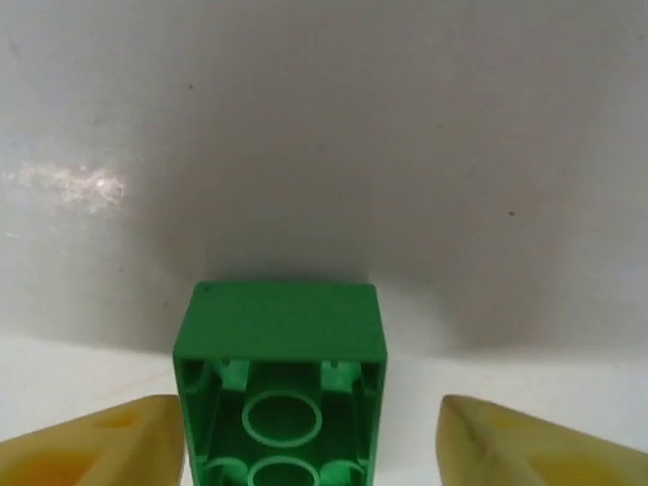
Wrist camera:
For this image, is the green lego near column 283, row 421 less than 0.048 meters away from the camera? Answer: No
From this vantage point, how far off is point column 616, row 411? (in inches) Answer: About 4.6 inches
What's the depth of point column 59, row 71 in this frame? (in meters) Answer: About 0.076 meters
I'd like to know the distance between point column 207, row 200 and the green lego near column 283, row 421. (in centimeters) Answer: About 3.9 centimeters
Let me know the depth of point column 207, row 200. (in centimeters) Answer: About 8.7 centimeters
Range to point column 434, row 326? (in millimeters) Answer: About 102 millimeters
